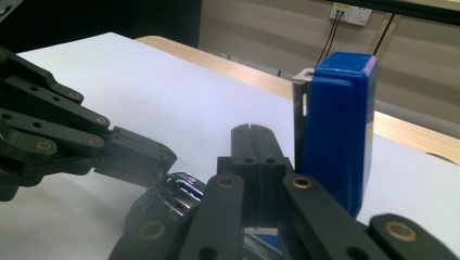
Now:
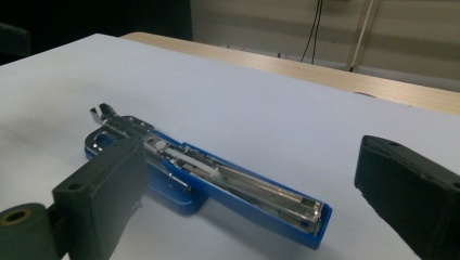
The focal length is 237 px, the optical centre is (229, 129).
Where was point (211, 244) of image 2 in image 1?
out of view
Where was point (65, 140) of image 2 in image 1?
[88, 200]
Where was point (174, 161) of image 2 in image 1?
out of view
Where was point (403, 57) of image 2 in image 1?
[405, 93]
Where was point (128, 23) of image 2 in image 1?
[135, 20]
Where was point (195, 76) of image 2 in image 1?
[248, 110]
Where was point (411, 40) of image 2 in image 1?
[416, 78]
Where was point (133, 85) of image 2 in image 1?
[171, 113]
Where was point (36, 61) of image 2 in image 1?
[35, 59]
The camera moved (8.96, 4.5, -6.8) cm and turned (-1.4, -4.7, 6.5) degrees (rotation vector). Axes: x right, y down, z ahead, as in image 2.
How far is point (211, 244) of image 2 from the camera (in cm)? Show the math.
Match in image 1: out of view, so can't triangulate
Depth ~ 15.4 cm
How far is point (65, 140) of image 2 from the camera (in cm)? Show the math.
Match in image 1: (88, 200)
Lens distortion: small
Without the rotation = (88, 200) rotated by (1.4, 4.7, -6.5) degrees = (122, 205)
Shift in y = 205 - 140 = 65 px
Pixels from centre = 205 - 129 = 76 px
Depth = (focal length * move down - pixels from centre * move ahead) / shift = (237 * 4.5 - 76 * (-6.8)) / 65 = (1066.5 - (-516.8)) / 65 = 1583.3 / 65 = 24.4 cm
